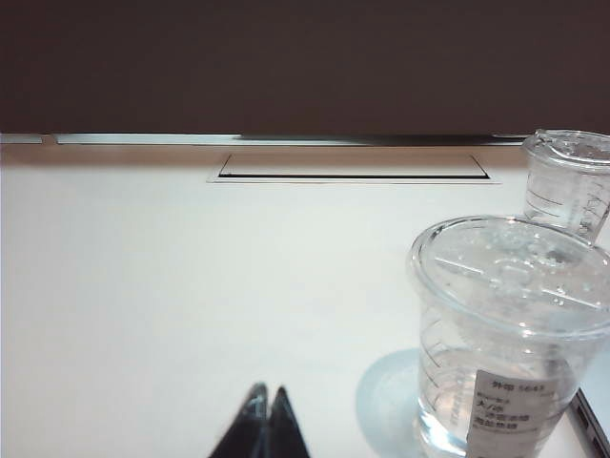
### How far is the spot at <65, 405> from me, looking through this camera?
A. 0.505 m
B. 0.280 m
B

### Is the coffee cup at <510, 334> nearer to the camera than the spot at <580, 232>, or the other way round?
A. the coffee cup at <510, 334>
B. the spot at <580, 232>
A

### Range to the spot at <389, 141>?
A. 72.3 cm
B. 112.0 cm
A

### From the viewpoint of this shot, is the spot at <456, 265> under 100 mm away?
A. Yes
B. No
B

